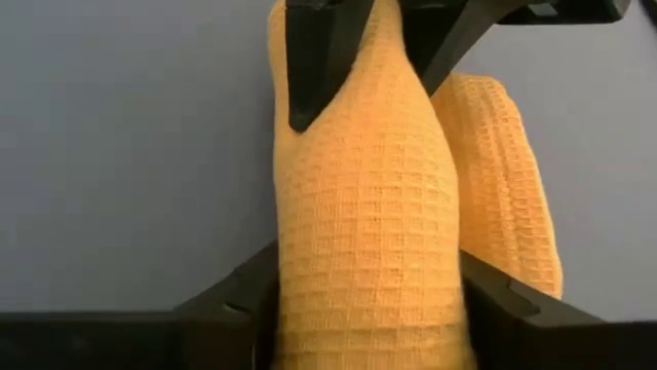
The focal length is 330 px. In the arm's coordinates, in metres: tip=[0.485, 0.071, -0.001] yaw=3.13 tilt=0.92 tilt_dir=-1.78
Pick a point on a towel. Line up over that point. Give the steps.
Towel: pixel (359, 207)
Going straight down, the gripper lands at: (361, 243)
Offset right in the image: about -0.015 m
Offset up in the image: about -0.008 m (as if seen from straight overhead; perspective puts the point's pixel above the landing spot)
Image right, in the arm's axes = (cos(yaw), sin(yaw)) = (cos(3.13), sin(3.13)) = (-1.000, 0.012)
Image up, in the arm's axes = (-sin(yaw), cos(yaw)) = (-0.012, -1.000)
Move = offset right * image right + offset up * image up = -0.015 * (-1.000, 0.012) + (-0.008) * (-0.012, -1.000) = (0.015, 0.008) m
New position = tip + move = (0.485, 0.071) + (0.015, 0.008) = (0.500, 0.079) m
Distance to move = sqrt(0.015^2 + 0.008^2) = 0.017 m
Lined up already (within 0.02 m)? 0.017 < 0.02, so yes
